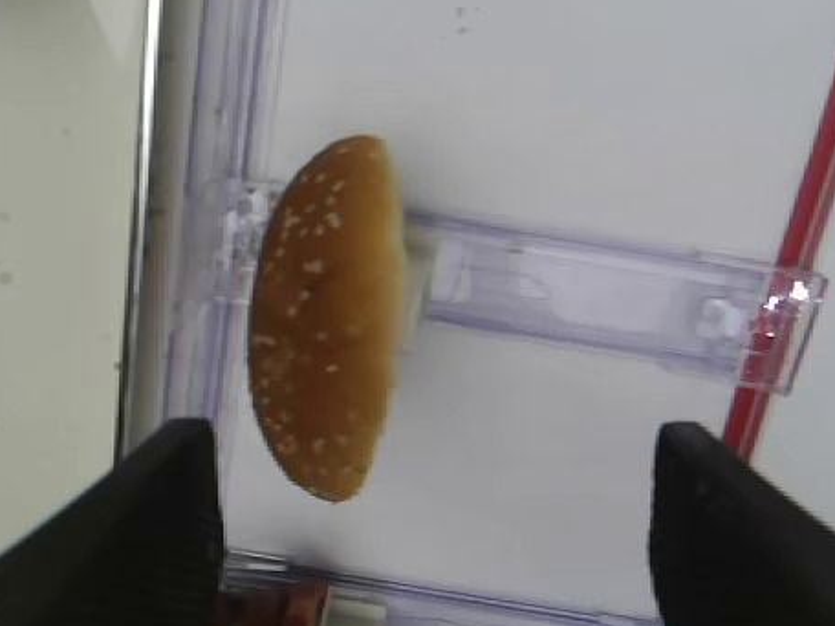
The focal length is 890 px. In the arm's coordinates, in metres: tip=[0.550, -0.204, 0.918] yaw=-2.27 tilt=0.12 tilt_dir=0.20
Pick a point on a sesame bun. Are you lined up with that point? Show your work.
Sesame bun: pixel (328, 290)
Spot straight below the gripper: (480, 205)
Gap right in the picture ≈ -0.028 m
Gap up in the picture ≈ 0.001 m
Picture right, in the arm's axes = (cos(yaw), sin(yaw)) = (cos(-2.27), sin(-2.27)) = (-0.644, -0.765)
Picture up, in the arm's axes = (-sin(yaw), cos(yaw)) = (0.765, -0.644)
Move = gap right · picture right + gap up · picture up = -0.028 · (-0.644, -0.765) + 0.001 · (0.765, -0.644) = (0.019, 0.021) m
Goal = tip + move = (0.550, -0.204) + (0.019, 0.021) = (0.569, -0.183) m
Length of the move = √(0.019² + 0.021²) = 0.028 m
Lined up (within 0.02 m)? 0.028 ≥ 0.02, so no
